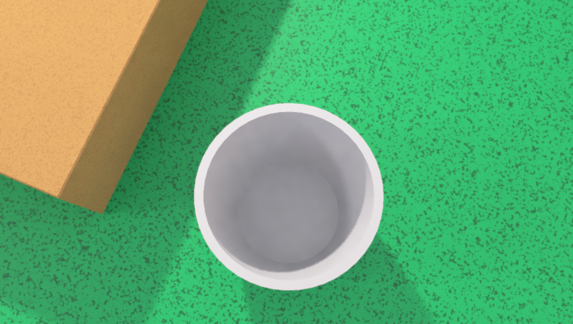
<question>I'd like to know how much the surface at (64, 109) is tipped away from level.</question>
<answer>0°.</answer>
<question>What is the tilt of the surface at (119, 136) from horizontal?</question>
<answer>90°.</answer>
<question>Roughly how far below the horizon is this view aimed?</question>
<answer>77°.</answer>
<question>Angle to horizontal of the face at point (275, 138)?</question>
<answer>82°.</answer>
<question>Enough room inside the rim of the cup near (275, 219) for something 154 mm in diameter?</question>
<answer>No.</answer>
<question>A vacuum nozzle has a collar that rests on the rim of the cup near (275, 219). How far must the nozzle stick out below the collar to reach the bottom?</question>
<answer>70 mm.</answer>
